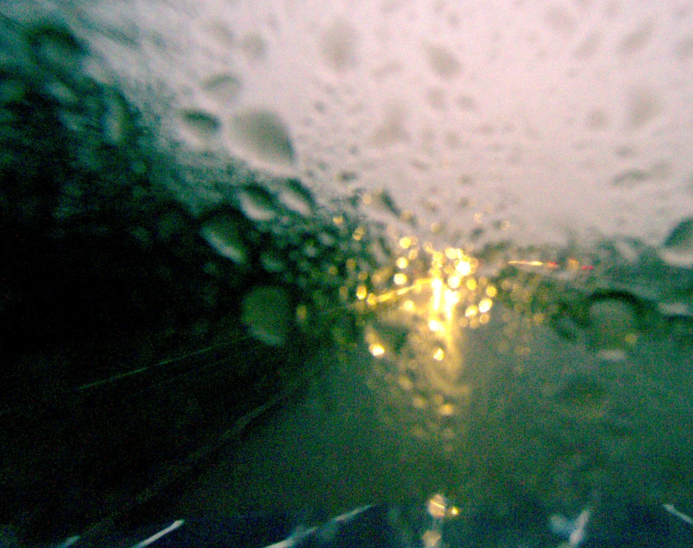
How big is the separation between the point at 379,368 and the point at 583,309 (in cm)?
1469

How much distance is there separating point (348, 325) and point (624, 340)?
8333 mm

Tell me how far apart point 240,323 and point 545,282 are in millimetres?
28325

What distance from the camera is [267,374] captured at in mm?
7864

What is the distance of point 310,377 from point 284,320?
11.2 meters

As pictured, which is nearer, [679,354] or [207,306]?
[679,354]

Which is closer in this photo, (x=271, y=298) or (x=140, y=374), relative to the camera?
(x=140, y=374)

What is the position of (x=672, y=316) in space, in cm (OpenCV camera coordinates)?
(947, 124, 1123)

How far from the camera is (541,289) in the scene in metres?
34.8

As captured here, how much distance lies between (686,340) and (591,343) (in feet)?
7.72

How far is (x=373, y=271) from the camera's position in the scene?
72.9 meters

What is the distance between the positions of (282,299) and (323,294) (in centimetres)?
506

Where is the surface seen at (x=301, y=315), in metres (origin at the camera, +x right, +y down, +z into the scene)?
(-1.90, 1.92, 21.35)

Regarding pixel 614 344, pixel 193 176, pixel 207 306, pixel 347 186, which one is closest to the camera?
pixel 614 344

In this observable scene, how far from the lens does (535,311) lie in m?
18.8

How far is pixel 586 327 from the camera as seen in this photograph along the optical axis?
12.9 metres

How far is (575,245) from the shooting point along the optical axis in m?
69.6

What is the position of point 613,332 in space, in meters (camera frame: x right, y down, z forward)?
(7.82, 1.71, 11.66)

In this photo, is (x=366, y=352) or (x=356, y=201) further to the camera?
(x=356, y=201)

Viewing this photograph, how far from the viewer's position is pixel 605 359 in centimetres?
873

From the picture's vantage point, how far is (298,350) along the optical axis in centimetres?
921

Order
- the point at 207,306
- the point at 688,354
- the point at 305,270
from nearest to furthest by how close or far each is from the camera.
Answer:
the point at 688,354 < the point at 207,306 < the point at 305,270

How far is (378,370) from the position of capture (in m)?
8.05
